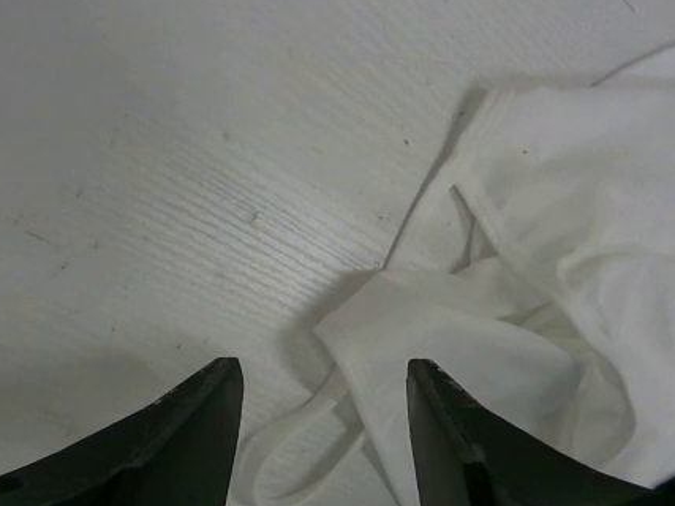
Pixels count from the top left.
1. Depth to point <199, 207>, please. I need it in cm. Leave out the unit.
18.6
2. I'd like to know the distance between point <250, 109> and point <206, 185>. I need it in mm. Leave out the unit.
28
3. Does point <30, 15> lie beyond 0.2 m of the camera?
no
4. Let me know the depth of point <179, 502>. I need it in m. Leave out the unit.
0.096
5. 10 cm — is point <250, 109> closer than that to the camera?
no
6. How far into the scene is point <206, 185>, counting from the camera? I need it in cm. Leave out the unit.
18.7
